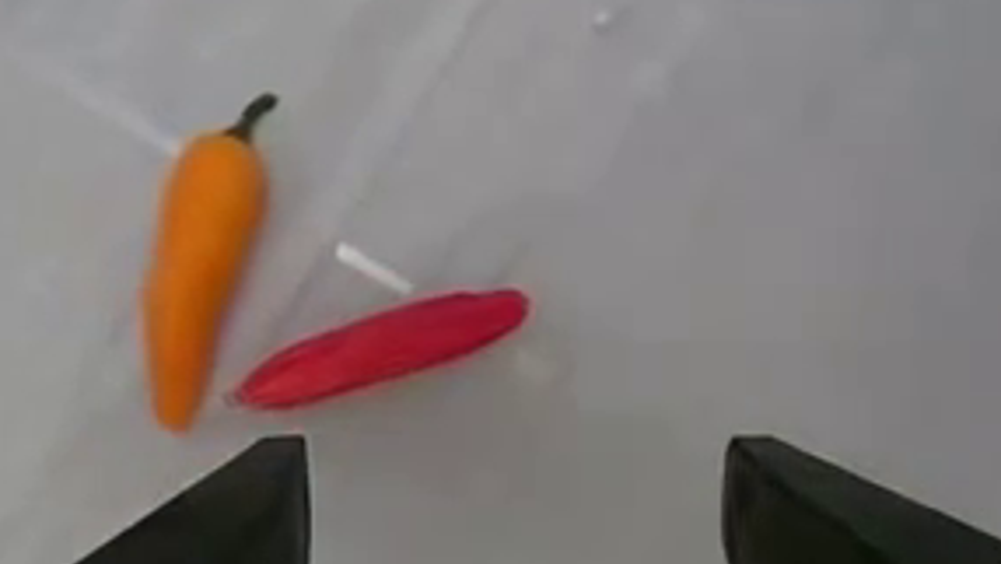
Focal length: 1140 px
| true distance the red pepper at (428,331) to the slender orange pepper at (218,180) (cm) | 4.8 |
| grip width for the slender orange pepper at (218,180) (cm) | 1.7 |
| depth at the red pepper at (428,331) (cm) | 21.4 |
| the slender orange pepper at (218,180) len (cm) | 5.7 |
